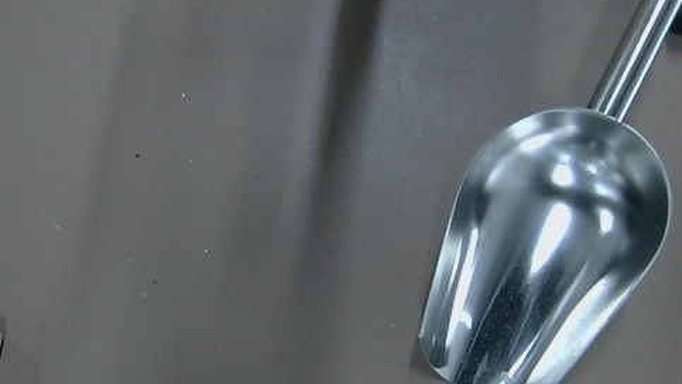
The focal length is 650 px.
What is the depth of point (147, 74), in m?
0.376
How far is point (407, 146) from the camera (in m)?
0.361
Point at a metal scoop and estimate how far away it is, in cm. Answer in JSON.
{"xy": [545, 254], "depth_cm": 32.2}
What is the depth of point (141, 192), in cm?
36.8
